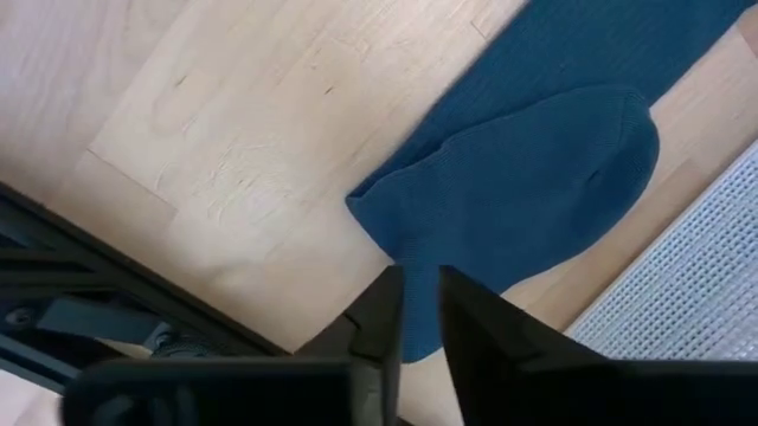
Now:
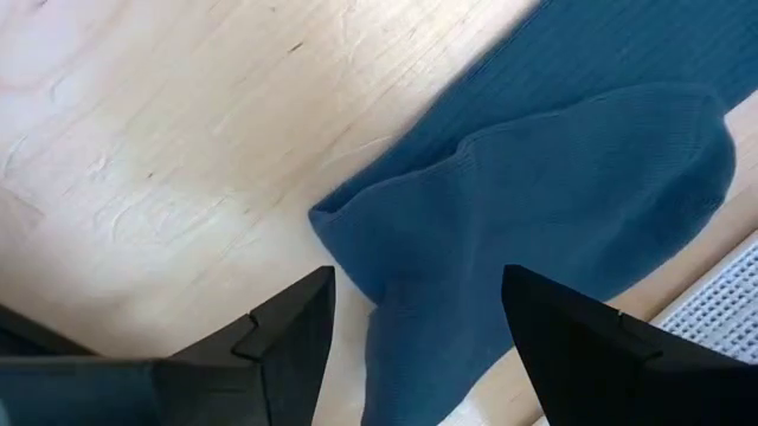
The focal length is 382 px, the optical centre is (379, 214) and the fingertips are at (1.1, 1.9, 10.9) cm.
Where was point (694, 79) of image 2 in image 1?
[619, 81]
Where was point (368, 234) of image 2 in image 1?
[386, 210]
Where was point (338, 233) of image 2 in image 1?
[365, 212]
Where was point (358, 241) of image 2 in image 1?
[378, 217]
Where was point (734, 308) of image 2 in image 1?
[681, 253]
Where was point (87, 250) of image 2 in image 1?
[203, 233]
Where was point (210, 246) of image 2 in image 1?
[280, 226]
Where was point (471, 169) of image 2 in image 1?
[456, 160]
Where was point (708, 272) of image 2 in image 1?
[667, 227]
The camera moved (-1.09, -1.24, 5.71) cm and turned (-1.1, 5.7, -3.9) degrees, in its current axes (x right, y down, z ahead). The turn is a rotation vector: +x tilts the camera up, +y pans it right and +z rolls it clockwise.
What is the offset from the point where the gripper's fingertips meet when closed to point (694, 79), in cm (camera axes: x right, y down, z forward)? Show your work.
In image 1: (619, 81)
Lens distortion: small
Corrected for the turn = (619, 81) rotated by (1.1, -5.7, 3.9) degrees = (578, 95)
Shift in x = 578 - 694 = -116 px
Pixels from centre = 578 - 379 = 199 px
Depth = (focal length * move right - pixels from centre * move ahead) / shift = (382 * (-1.09) - 199 * 5.71) / (-116) = (-416.38 - 1136.29) / (-116) = -1552.67 / (-116) = 13.4 cm
Right of the camera: about 11.2 cm
Down from the camera: about -4.8 cm
Offset = (right, down, depth) - fingertips = (11.2, -4.8, 13.4) - (1.1, 1.9, 10.9) = (10.1, -6.7, 2.5) cm
Between the fingers? no
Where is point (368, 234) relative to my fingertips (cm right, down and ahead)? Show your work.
In image 1: (386, 210)
Lens distortion: small
Corrected for the turn = (386, 210) rotated by (1.1, -5.7, 3.9) degrees = (348, 202)
Shift in y = 202 - 234 = -32 px
Pixels from centre = 202 - 214 = -12 px
Depth = (focal length * move down - pixels from centre * move ahead) / shift = (382 * (-1.24) - (-12) * 5.71) / (-32) = (-473.68 - (-68.52)) / (-32) = -405.16 / (-32) = 12.7 cm
Right of the camera = (x - centre x) * depth / focal length = (368 - 379) * 12.7 / 382 = -0.4 cm
Down from the camera = (y - centre y) * depth / focal length = (234 - 214) * 12.7 / 382 = 0.7 cm
Offset = (right, down, depth) - fingertips = (-0.4, 0.7, 12.7) - (1.1, 1.9, 10.9) = (-1.5, -1.2, 1.8) cm
Between the fingers? no
